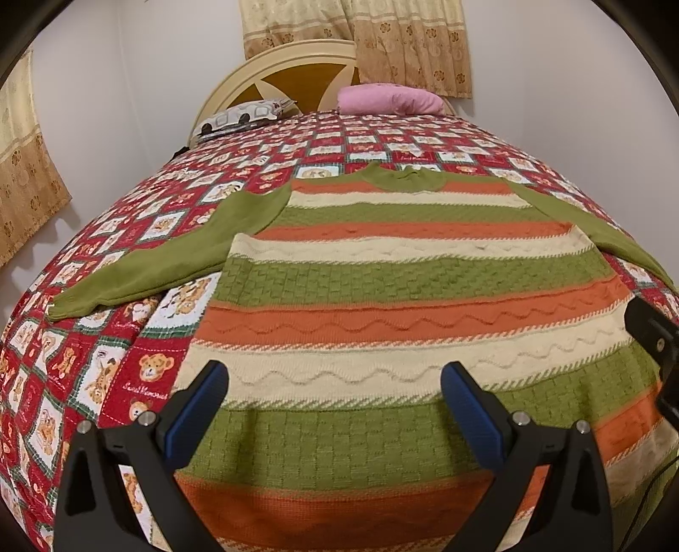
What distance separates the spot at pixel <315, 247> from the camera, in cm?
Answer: around 23.6 cm
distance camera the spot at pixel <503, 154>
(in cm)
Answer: around 49.2 cm
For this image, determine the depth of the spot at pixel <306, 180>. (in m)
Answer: around 0.373 m
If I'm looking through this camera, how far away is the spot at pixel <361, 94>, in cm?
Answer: around 101.0 cm
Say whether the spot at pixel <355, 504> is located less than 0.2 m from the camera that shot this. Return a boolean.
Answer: true
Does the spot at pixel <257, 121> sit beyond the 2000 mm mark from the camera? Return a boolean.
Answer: false
